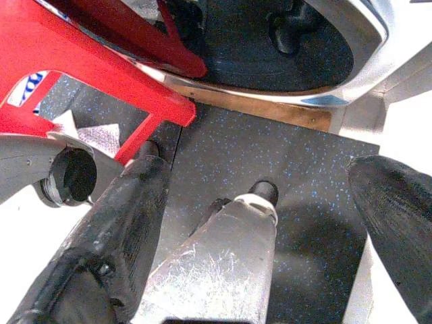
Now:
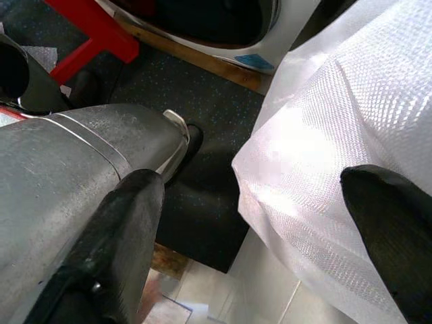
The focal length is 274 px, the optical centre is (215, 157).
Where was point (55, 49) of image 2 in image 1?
[116, 125]
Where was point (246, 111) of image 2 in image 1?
[323, 157]
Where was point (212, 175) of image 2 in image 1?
[295, 234]
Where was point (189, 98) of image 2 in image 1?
[256, 152]
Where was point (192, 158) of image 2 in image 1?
hidden
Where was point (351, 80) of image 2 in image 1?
out of view
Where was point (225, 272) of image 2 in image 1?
out of view
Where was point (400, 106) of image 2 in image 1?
out of view
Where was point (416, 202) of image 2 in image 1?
on the gripper
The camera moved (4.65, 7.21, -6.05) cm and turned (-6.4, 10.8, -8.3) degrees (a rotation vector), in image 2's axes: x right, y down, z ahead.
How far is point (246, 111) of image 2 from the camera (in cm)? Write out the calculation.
In image 1: (323, 157)
Lens distortion: small
Corrected for the turn = (323, 157) rotated by (6.4, -10.8, 8.3) degrees = (268, 138)
Parallax in y = 138 - 111 = 27 px
Pixels from centre = 138 - 157 = -19 px
Depth = (focal length * move down - pixels from centre * move ahead) / parallax = (274 * 7.21 - (-19) * (-6.05)) / 27 = (1975.54 - 114.95) / 27 = 1860.59 / 27 = 68.9 cm
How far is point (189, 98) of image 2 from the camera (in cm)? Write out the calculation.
In image 1: (256, 152)
Lens distortion: small
Corrected for the turn = (256, 152) rotated by (6.4, -10.8, 8.3) degrees = (207, 124)
Parallax in y = 124 - 98 = 26 px
Pixels from centre = 124 - 157 = -33 px
Depth = (focal length * move down - pixels from centre * move ahead) / parallax = (274 * 7.21 - (-33) * (-6.05)) / 26 = (1975.54 - 199.65) / 26 = 1775.89 / 26 = 68.3 cm
